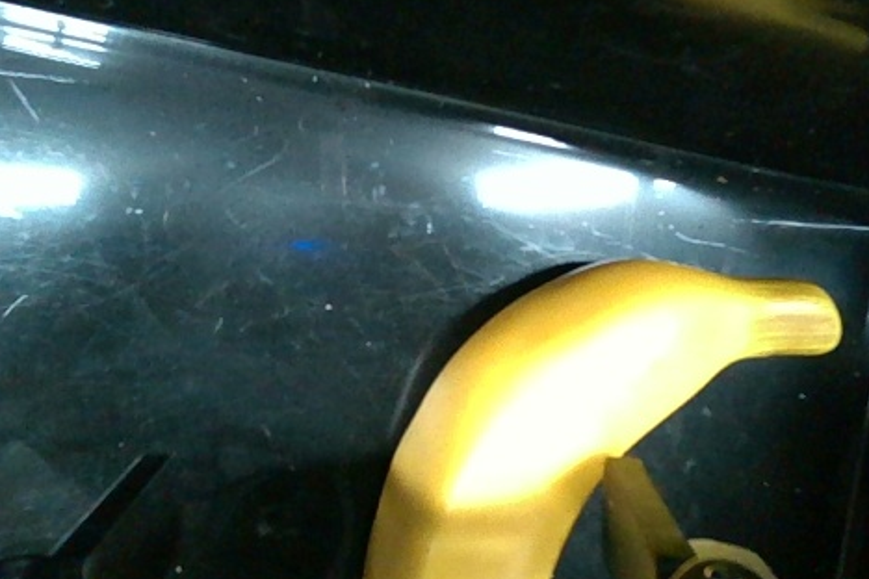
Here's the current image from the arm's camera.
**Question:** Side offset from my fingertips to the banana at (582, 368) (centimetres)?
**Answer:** right by 3.9 cm

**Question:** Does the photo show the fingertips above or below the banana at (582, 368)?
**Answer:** below

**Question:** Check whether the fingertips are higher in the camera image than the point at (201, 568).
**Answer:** yes

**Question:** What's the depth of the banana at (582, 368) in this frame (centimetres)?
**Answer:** 14.2 cm

